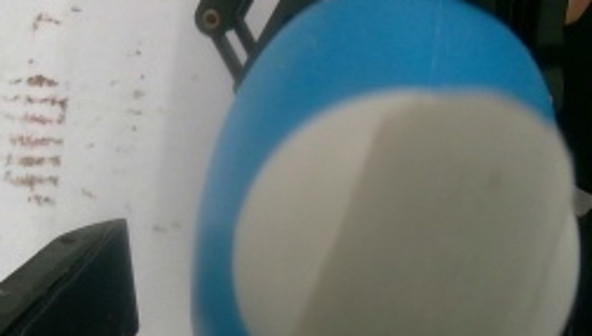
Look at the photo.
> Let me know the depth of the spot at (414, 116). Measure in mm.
77
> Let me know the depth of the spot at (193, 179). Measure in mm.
277
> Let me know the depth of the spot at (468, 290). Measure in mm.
80
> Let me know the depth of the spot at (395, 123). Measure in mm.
78
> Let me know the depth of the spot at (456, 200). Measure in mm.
77
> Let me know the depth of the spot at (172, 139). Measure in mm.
277
